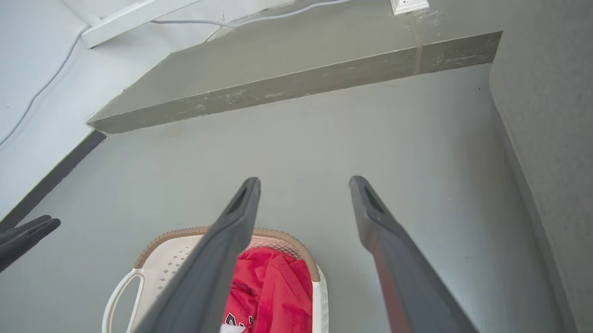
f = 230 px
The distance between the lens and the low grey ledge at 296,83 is 52 centimeters.
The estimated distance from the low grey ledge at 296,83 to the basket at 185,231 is 38 centimeters.
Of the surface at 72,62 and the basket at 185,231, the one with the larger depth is the surface at 72,62.
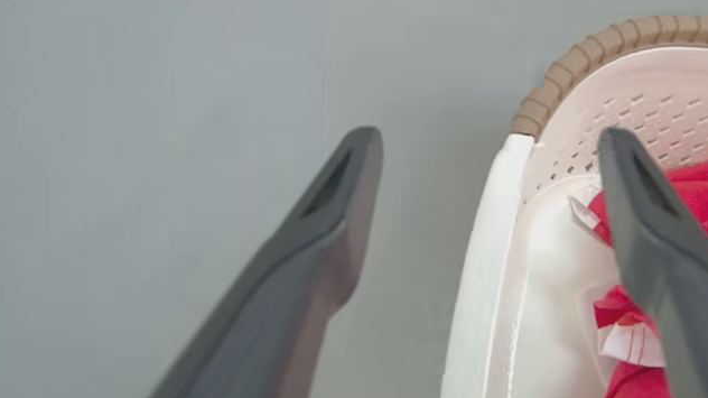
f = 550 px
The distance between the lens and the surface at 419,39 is 30 centimeters.
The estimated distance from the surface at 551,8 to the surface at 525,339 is 19 centimeters.
